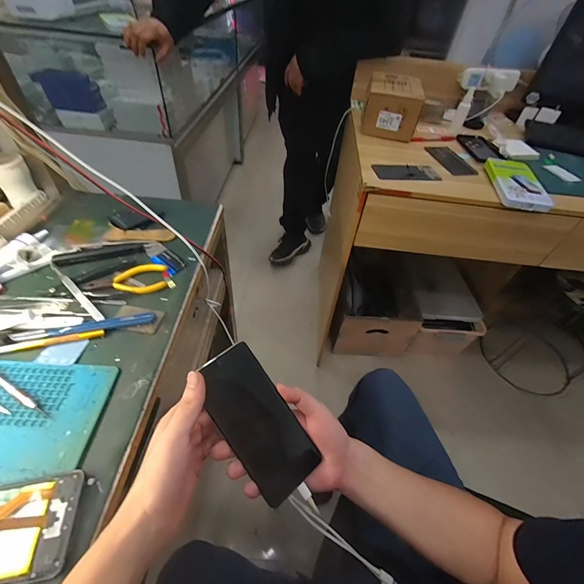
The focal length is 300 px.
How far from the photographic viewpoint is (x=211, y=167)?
5.523 feet

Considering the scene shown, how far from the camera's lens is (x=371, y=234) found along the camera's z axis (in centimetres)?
73.1

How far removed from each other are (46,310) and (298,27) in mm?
1296

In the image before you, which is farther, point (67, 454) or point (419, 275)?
point (419, 275)

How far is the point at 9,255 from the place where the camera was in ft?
1.385

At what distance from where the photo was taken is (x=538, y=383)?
1175 mm

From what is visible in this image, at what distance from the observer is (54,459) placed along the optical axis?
0.927ft

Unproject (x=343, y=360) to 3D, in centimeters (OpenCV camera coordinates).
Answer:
(21.4, 28.5, 124.2)

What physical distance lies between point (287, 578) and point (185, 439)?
43.2cm

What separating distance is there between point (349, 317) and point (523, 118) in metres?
0.874

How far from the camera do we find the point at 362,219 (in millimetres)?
702

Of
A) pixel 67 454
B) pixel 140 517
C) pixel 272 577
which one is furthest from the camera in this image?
pixel 272 577

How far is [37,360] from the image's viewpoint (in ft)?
1.136

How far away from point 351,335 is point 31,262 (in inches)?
38.86

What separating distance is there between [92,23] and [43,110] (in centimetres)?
34.3

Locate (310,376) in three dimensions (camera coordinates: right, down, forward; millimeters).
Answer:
(73, 330, 1175)

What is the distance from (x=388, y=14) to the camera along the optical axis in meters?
0.919

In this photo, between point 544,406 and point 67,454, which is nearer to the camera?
point 67,454

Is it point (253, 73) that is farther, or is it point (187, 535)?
point (253, 73)

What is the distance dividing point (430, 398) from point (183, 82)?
1.484 metres

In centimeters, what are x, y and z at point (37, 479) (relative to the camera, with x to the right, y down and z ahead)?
(-22.9, 16.9, 27.0)

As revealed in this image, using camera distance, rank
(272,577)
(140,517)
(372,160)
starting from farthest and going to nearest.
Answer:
(372,160) > (272,577) > (140,517)

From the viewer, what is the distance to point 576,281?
1006mm
